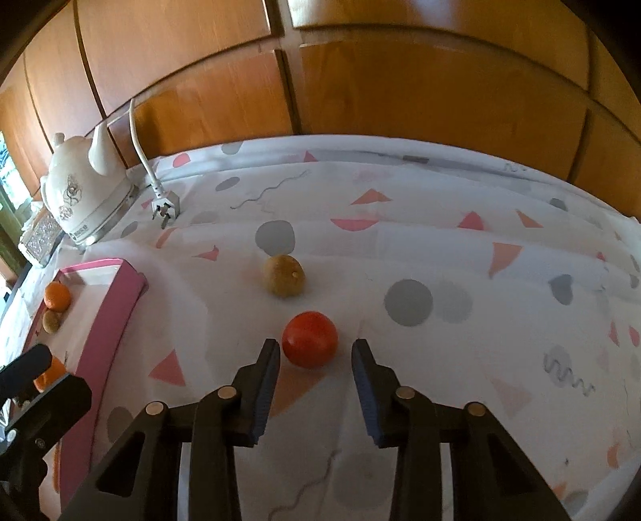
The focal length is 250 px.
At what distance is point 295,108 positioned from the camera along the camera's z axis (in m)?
0.24

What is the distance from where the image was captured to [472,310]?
129 mm

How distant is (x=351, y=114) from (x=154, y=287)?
0.27m

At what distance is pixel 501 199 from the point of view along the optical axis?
0.18 meters

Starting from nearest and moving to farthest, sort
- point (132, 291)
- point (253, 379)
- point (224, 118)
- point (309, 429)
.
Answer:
point (253, 379)
point (309, 429)
point (132, 291)
point (224, 118)

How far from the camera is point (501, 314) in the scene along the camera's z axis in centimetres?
12.4

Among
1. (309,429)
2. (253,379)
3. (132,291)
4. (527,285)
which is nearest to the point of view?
(253,379)

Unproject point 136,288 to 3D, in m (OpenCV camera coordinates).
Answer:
(-0.146, 0.007, 0.164)

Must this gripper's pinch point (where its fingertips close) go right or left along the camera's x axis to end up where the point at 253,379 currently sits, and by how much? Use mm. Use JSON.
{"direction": "left", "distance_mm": 24}

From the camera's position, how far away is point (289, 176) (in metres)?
0.23

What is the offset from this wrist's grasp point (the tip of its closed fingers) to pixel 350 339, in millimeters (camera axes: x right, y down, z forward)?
(19, -3, 4)

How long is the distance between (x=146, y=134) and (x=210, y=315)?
1.208 ft

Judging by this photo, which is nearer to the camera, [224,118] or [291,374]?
[291,374]

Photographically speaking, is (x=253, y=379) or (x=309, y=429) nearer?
(x=253, y=379)

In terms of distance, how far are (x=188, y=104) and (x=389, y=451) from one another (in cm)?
41.8

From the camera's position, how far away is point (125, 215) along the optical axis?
0.28 meters

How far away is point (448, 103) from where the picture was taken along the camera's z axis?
0.18m

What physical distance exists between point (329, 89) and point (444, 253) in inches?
8.50

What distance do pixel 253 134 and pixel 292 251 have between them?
0.21 metres

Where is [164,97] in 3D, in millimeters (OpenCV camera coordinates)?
(-220, -265, 235)

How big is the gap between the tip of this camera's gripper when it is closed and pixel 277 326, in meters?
0.03

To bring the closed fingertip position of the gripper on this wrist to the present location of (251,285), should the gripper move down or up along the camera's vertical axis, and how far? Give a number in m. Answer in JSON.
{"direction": "up", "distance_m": 0.032}

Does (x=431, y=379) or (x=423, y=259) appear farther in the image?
(x=423, y=259)

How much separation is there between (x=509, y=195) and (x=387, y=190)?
0.450 feet

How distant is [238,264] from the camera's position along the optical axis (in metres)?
0.17

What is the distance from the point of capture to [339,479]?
88 millimetres

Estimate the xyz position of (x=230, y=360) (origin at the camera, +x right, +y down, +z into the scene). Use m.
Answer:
(-0.048, 0.047, 0.131)
